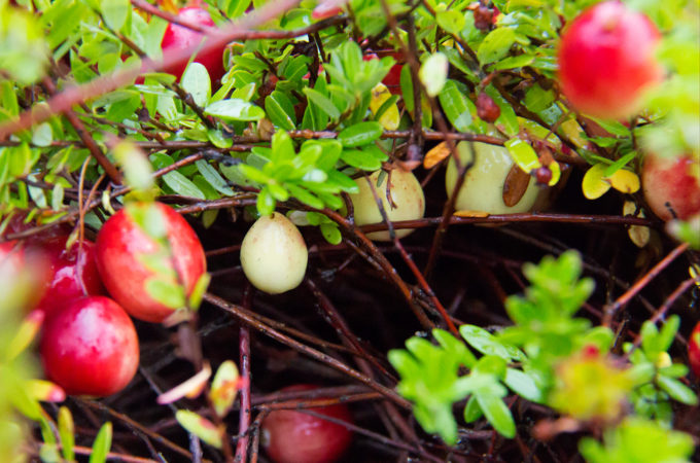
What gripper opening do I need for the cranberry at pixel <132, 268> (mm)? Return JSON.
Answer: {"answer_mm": 16}
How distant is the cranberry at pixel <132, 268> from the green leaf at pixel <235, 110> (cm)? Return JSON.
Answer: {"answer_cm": 3.0}
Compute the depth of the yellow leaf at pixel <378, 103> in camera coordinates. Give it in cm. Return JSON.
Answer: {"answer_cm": 14.4}
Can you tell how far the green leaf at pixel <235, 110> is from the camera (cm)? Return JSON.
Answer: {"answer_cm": 13.2}
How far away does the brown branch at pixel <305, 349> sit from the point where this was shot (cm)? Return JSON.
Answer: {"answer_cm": 14.3}
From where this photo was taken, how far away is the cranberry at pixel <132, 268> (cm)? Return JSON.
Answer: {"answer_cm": 12.3}
